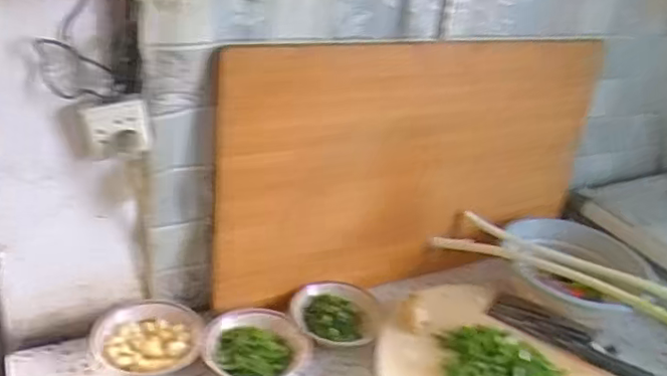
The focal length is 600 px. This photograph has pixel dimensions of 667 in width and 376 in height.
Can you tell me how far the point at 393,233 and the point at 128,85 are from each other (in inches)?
22.62

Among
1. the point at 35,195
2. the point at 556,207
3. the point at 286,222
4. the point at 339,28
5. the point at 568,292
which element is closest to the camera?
the point at 35,195

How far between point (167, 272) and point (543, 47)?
81.5 cm

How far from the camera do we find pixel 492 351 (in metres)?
0.98

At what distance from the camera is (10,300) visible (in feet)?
2.92

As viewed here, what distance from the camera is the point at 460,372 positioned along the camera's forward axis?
943mm

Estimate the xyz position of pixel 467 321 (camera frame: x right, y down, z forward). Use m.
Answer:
(0.239, 0.237, 1.072)

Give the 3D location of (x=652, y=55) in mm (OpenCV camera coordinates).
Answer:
(697, -289, 1315)

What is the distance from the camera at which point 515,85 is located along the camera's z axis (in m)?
1.15

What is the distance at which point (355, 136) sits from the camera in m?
1.04

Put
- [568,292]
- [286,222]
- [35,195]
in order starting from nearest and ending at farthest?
[35,195], [286,222], [568,292]

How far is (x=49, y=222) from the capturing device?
873 mm

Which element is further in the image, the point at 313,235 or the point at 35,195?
the point at 313,235

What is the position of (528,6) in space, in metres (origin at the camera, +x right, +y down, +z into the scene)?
(0.361, -0.335, 1.111)

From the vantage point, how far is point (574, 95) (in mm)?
1300

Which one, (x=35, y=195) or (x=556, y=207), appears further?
(x=556, y=207)

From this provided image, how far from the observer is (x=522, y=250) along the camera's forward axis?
1.21 metres

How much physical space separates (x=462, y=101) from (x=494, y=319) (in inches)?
15.72

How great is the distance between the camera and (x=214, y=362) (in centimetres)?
94.3

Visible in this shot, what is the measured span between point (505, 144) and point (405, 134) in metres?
0.31

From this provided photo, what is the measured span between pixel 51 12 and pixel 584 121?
1106 millimetres

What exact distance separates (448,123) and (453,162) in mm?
98

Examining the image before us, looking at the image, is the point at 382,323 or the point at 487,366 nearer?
the point at 487,366
